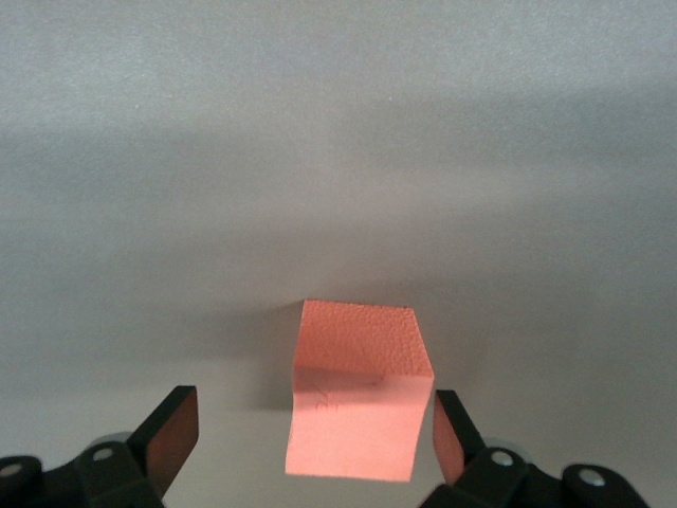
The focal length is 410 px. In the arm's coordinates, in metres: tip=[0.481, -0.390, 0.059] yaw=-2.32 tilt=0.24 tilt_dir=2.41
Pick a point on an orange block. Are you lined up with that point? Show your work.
Orange block: at (359, 391)
Going straight down, the gripper lands at: (316, 403)
Gap right in the picture ≈ 0.018 m
Gap up in the picture ≈ 0.006 m
Picture right, in the arm's axes = (cos(yaw), sin(yaw)) = (cos(-2.32), sin(-2.32)) = (-0.681, -0.732)
Picture up, in the arm's axes = (-sin(yaw), cos(yaw)) = (0.732, -0.681)
Move = gap right · picture right + gap up · picture up = 0.018 · (-0.681, -0.732) + 0.006 · (0.732, -0.681) = (-0.008, -0.017) m
Goal = tip + move = (0.481, -0.390) + (-0.008, -0.017) = (0.473, -0.407) m
Length of the move = √((-0.008)² + (-0.017)²) = 0.019 m
Lined up (within 0.02 m)? 0.019 < 0.02, so yes
